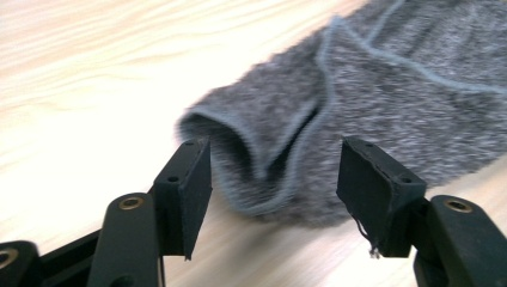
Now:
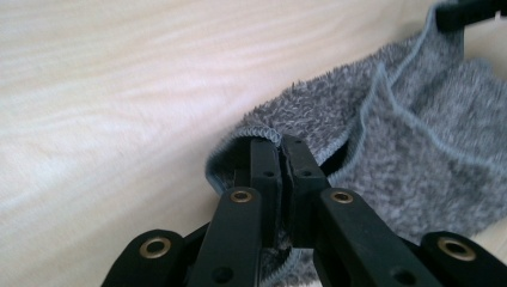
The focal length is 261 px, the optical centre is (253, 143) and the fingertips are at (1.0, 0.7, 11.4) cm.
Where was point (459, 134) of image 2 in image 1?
[463, 66]
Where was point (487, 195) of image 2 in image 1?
[496, 122]
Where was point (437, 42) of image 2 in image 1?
out of view
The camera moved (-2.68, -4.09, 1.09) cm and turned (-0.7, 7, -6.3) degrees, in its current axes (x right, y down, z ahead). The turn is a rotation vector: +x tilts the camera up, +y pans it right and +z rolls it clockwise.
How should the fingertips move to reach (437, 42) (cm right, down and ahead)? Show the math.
Same point in image 1: out of view, so can't triangulate
Estimated depth: about 24.1 cm
Right of the camera: about 17.2 cm
Down from the camera: about -9.5 cm
From the fingertips = (right, down, depth) - fingertips = (17.2, -9.5, 24.1) - (1.0, 0.7, 11.4) = (16.2, -10.2, 12.7) cm
Between the fingers? no
